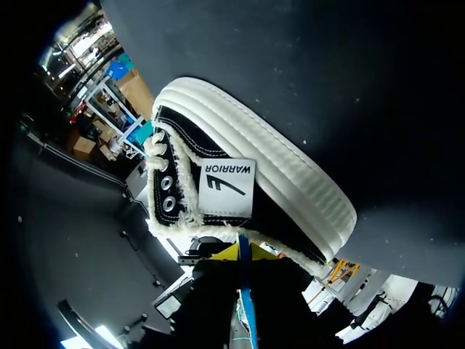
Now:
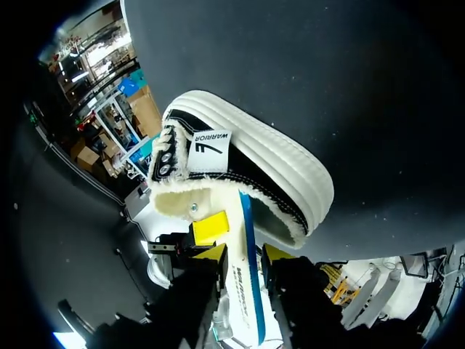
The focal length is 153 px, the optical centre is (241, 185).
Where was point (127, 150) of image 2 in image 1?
[123, 131]
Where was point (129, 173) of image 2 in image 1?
[128, 153]
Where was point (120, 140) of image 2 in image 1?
[115, 123]
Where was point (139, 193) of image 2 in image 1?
[139, 172]
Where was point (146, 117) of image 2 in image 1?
[138, 98]
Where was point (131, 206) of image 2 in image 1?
[133, 185]
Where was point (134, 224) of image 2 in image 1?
[137, 203]
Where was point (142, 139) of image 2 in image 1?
[137, 119]
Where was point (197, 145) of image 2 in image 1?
[210, 178]
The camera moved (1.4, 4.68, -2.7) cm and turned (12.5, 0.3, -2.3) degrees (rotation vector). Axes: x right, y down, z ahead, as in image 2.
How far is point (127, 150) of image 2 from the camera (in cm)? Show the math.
Same point in image 1: (123, 131)
Lens distortion: too large to triangulate
Depth by eye ~ 200.9 cm
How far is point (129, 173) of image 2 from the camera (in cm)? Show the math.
Same point in image 1: (128, 153)
Lens distortion: too large to triangulate
Depth by eye ~ 239.7 cm
